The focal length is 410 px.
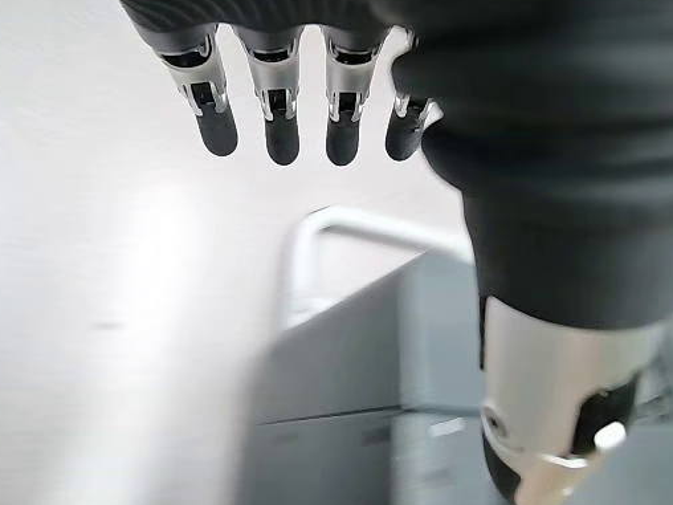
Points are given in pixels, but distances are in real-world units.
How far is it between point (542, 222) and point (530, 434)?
0.069 meters

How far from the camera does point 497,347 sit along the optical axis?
0.091m

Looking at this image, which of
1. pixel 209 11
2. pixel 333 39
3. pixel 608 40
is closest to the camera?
pixel 608 40

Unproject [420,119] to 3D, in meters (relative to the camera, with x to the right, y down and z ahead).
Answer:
(0.031, -0.049, 0.158)

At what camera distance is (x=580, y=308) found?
0.071 metres

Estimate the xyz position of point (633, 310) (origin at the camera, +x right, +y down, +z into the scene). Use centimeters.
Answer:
(4.9, 1.0, 6.9)

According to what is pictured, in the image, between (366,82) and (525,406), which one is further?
(366,82)

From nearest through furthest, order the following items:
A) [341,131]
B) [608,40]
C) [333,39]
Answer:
[608,40], [333,39], [341,131]

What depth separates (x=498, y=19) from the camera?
0.052m

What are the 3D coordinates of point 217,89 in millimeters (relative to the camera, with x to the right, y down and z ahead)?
(-40, -54, 142)

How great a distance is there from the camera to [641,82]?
0.050 metres

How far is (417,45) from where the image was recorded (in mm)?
65

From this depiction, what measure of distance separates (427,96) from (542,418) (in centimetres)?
8.1

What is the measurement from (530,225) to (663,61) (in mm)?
25

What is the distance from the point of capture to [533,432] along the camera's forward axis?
0.344ft

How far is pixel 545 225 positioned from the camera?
2.53 inches

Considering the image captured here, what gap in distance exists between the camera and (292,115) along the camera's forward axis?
6.59 inches

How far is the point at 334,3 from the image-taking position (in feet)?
0.239

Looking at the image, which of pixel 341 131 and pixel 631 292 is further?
pixel 341 131

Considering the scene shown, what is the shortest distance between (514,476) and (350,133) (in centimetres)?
13.6

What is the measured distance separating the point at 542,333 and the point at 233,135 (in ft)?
0.443

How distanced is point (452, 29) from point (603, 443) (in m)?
0.101

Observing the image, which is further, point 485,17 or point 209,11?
point 209,11
